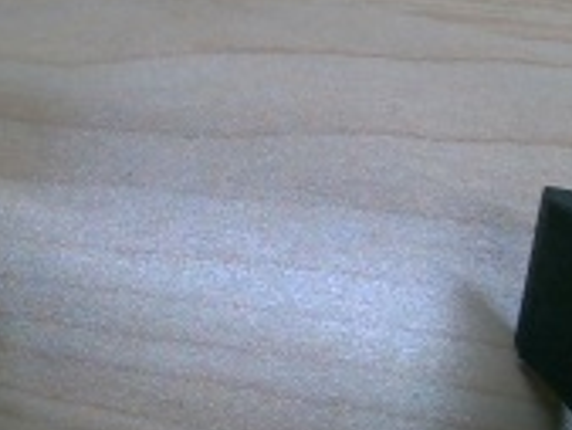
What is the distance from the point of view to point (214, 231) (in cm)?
8.7

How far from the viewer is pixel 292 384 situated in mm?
81

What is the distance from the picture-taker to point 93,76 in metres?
0.094

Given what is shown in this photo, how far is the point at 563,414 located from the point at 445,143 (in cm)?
3.4

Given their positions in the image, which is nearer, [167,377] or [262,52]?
[167,377]

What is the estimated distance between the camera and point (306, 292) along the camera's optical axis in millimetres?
86

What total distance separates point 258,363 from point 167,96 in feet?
0.120

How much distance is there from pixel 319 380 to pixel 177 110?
0.038 m

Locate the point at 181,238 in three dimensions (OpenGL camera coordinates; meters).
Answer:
(-0.013, -0.003, -0.086)

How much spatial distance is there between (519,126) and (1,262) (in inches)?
2.66

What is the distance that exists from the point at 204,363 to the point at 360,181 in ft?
0.099

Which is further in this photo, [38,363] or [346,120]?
[346,120]

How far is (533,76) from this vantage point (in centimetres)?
10.5

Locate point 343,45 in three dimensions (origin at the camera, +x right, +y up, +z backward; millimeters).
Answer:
(8, 23, -103)

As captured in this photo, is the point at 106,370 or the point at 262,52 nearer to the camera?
the point at 106,370

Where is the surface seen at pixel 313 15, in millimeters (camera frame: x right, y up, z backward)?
(4, 28, -104)

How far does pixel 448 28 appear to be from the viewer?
10.7 centimetres

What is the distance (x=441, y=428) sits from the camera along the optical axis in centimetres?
8.2

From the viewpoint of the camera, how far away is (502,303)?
89 millimetres

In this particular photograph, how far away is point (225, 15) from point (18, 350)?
54mm

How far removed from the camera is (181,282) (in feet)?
0.276
